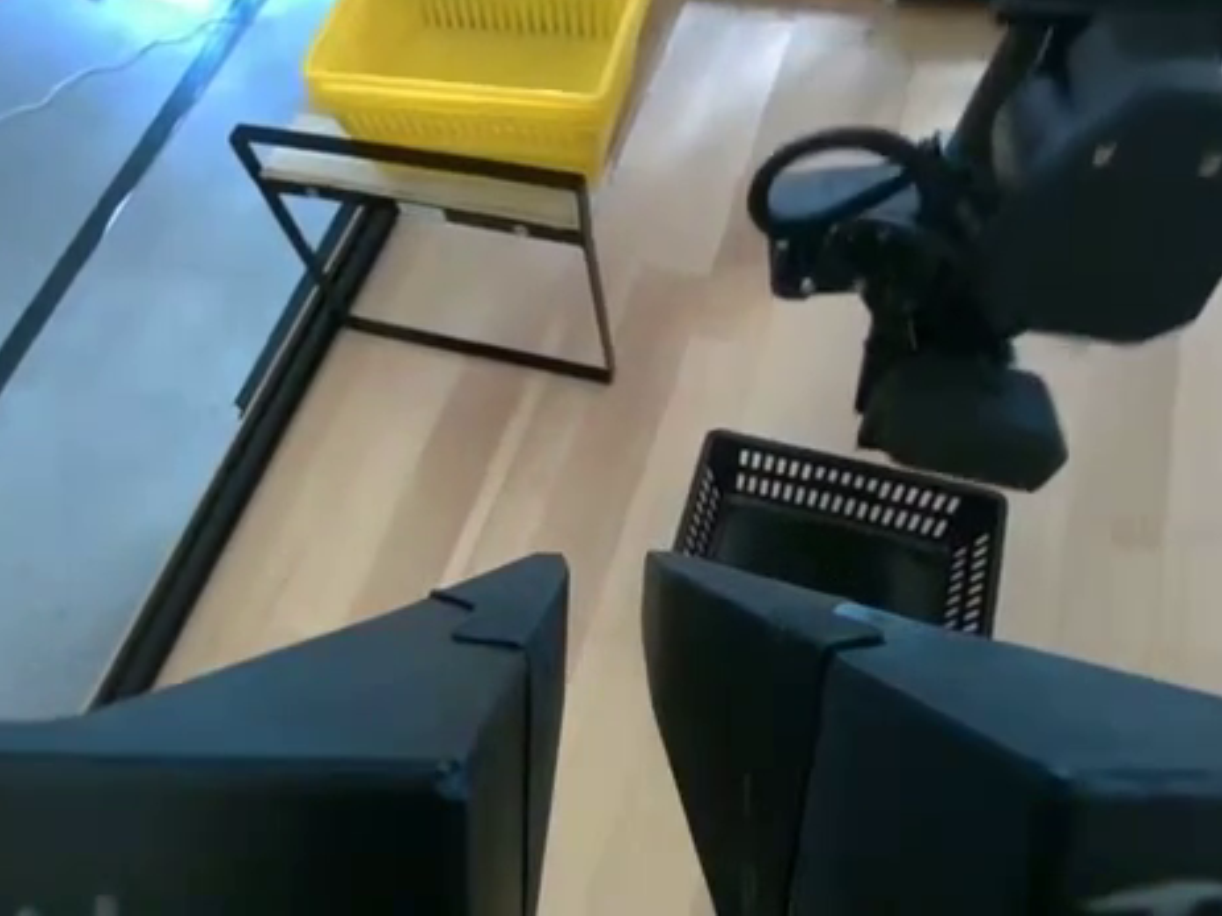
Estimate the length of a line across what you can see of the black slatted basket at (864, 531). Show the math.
Real size ≈ 15.9 cm
Edge pixels: (693, 490), (998, 567)
Size in the image = √((998 - 693)² + (567 - 490)²) = 315 px
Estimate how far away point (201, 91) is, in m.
2.16
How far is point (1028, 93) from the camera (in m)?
0.26
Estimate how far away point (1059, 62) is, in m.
0.26
